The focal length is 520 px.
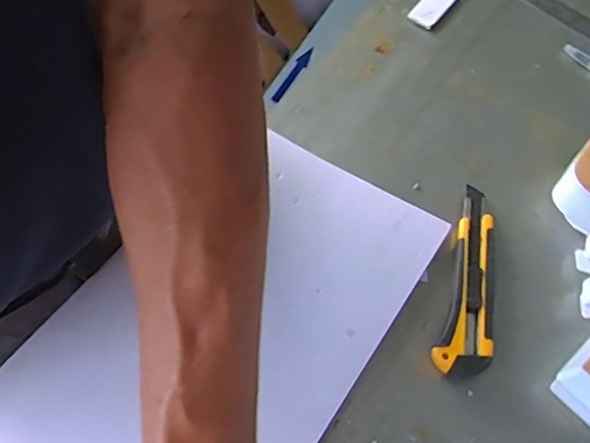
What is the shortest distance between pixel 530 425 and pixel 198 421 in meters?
0.270

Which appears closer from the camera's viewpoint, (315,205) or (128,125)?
(128,125)

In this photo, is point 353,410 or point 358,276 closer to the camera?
point 353,410

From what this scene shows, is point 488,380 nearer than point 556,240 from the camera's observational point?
Yes

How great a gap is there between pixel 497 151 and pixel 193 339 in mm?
345

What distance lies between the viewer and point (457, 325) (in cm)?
39.4

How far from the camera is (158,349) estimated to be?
22.8 cm

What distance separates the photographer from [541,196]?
0.454 metres

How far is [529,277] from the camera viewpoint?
0.431m

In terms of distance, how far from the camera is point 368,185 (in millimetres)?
455

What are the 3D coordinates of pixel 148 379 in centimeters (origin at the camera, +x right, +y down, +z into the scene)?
(-6.4, 6.9, 23.1)

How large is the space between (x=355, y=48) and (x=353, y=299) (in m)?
0.274

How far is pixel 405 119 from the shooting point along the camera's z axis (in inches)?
19.37

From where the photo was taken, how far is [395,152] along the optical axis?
0.476 metres

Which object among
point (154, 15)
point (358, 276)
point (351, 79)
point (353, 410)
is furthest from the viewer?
point (351, 79)

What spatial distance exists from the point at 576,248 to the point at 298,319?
24.6cm

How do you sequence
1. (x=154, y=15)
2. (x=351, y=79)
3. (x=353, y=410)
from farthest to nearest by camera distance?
(x=351, y=79) > (x=353, y=410) > (x=154, y=15)

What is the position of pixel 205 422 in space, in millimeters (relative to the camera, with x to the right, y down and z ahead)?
(-38, 86, 226)

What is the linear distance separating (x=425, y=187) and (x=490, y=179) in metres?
0.057

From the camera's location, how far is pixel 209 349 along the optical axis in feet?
0.742

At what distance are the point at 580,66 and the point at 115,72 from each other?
48.9 cm

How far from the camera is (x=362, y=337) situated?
15.60 inches

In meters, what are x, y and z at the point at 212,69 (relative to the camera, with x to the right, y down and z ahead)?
(-0.034, -0.062, 0.213)
